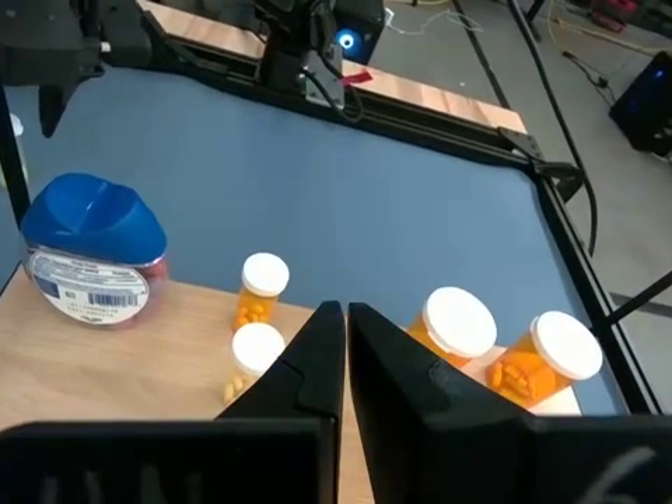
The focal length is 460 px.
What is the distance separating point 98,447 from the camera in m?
0.033

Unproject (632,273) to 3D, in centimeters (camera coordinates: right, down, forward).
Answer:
(135.2, 9.9, 214.4)

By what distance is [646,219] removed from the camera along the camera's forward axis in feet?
8.287

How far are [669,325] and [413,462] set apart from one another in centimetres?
250.8

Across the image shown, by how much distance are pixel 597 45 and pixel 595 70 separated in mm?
660

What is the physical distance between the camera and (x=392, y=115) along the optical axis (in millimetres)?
615

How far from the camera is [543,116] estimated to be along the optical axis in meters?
2.988

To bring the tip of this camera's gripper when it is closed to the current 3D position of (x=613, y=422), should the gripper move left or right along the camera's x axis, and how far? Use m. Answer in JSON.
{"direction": "right", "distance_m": 0.018}

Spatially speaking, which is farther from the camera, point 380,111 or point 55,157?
point 380,111

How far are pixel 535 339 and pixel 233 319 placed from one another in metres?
0.194

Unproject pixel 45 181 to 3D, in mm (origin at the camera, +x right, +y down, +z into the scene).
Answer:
(-252, -61, 379)

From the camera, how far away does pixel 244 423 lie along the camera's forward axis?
1.43 inches

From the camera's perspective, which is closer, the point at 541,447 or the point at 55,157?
the point at 541,447

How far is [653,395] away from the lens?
16.69 inches

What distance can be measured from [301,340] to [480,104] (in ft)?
2.443

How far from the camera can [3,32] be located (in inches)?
8.58

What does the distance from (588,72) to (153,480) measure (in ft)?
14.764

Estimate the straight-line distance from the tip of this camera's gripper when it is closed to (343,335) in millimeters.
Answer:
23

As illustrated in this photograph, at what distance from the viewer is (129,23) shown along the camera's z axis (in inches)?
12.64

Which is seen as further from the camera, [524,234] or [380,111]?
[380,111]

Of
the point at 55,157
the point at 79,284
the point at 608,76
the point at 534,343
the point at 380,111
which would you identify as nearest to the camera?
the point at 79,284

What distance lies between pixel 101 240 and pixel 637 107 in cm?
374.0

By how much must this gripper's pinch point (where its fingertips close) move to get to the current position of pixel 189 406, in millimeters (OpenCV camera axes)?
(-88, 71, 147)

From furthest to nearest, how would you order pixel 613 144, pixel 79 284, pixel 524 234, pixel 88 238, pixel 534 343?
pixel 613 144, pixel 524 234, pixel 534 343, pixel 79 284, pixel 88 238

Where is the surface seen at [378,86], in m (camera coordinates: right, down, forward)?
(0.061, -0.239, 0.657)

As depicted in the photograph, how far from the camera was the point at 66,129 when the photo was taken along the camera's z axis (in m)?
0.426

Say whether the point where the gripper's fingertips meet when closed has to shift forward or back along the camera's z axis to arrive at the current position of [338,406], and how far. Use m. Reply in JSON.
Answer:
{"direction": "back", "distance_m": 0.047}
